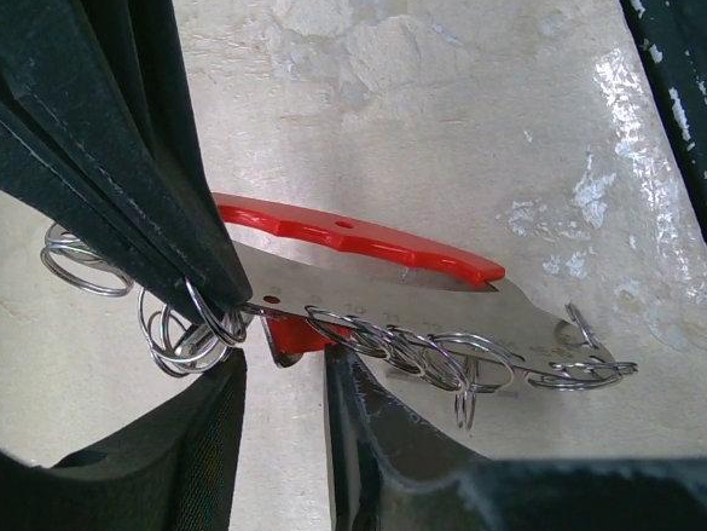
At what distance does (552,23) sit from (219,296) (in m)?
0.173

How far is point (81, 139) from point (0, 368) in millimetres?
242

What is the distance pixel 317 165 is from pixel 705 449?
0.169m

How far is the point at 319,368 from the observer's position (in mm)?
207

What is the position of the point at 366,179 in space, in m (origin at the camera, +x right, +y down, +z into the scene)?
(0.005, -0.035, 0.214)

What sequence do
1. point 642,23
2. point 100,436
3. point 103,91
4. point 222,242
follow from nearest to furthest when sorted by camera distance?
1. point 103,91
2. point 222,242
3. point 642,23
4. point 100,436

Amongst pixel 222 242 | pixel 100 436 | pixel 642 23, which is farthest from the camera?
pixel 100 436

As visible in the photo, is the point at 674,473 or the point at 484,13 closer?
the point at 674,473

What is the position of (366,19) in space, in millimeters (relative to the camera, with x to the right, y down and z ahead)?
(5, -107, 227)

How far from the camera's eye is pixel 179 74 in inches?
4.33

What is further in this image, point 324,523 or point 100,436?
point 100,436

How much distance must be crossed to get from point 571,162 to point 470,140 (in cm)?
3.7

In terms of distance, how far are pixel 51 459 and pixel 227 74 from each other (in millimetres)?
203

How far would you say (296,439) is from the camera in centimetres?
20.4

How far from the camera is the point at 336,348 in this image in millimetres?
135

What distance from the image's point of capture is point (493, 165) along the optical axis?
7.89 inches

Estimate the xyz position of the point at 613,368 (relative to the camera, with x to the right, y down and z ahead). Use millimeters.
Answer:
(82, 33, 169)

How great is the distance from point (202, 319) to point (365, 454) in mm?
47

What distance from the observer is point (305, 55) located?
0.765 ft

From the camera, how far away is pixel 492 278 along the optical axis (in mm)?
180

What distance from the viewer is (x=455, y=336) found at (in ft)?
0.453

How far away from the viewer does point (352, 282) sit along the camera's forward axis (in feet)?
0.457

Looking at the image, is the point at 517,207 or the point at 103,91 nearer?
the point at 103,91
